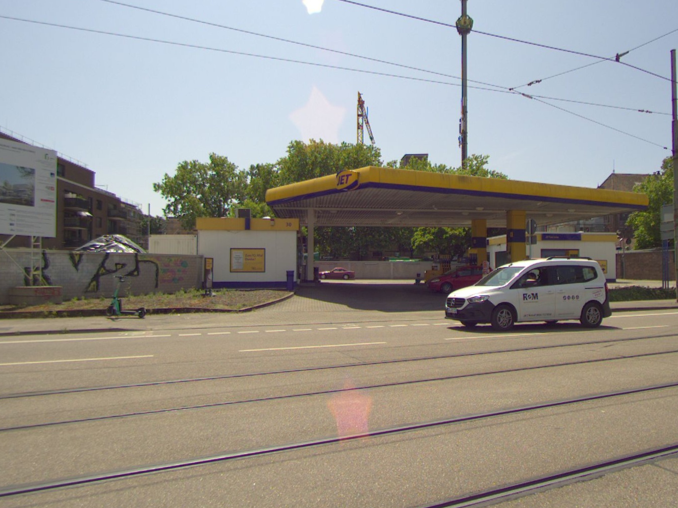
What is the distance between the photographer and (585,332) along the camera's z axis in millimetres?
11316

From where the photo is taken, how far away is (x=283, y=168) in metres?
70.4

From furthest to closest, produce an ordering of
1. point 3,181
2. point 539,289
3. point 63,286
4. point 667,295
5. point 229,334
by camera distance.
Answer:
point 667,295
point 63,286
point 3,181
point 539,289
point 229,334

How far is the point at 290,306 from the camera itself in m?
18.5

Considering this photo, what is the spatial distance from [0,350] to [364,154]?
61681mm

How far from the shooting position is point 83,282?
20062mm

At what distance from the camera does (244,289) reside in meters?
23.2

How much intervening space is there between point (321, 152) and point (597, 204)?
43360 mm

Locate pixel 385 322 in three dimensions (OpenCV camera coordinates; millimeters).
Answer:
(1332, 1863, 14007)

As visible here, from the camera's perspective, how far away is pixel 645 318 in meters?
14.8

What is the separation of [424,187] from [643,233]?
151 ft

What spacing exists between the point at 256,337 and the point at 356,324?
384 centimetres

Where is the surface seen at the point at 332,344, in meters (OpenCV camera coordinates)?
(-0.13, 1.72, 9.77)

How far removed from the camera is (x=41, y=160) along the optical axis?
17759mm

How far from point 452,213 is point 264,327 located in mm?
24850

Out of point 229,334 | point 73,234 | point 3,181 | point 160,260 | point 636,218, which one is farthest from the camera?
point 73,234

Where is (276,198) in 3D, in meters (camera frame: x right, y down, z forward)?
(-3.36, -2.90, 27.07)

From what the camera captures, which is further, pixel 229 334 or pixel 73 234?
pixel 73 234

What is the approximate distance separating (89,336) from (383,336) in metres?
6.57

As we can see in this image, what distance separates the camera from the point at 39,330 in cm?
1246

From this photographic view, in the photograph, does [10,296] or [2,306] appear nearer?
[2,306]

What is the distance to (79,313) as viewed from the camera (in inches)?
603

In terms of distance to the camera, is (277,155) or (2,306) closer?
(2,306)
